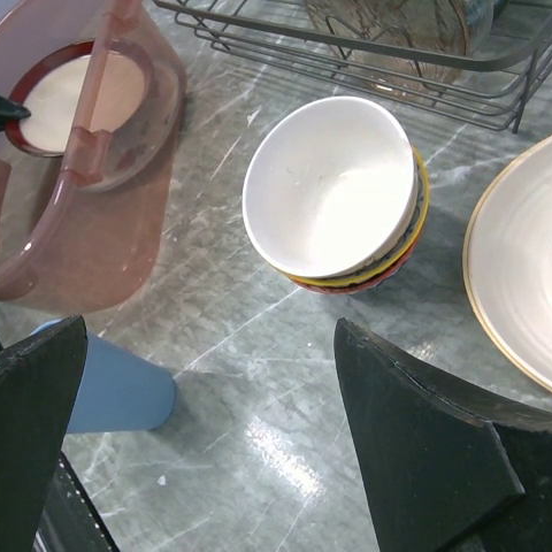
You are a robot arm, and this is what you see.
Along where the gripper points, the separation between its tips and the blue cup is seventy-seven millimetres.
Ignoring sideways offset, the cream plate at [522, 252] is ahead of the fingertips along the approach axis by one hundred twenty-five millimetres.
